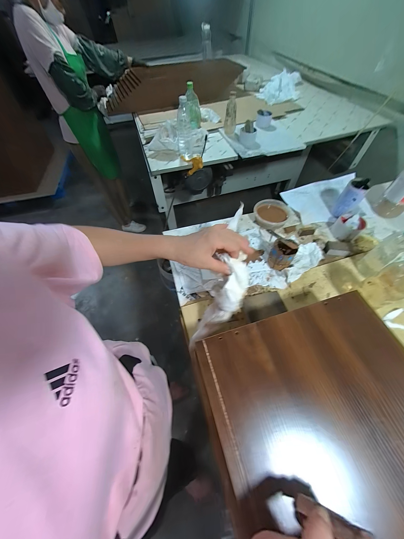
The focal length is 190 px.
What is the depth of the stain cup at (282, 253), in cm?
55.7
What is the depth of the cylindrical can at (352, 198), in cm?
65.2
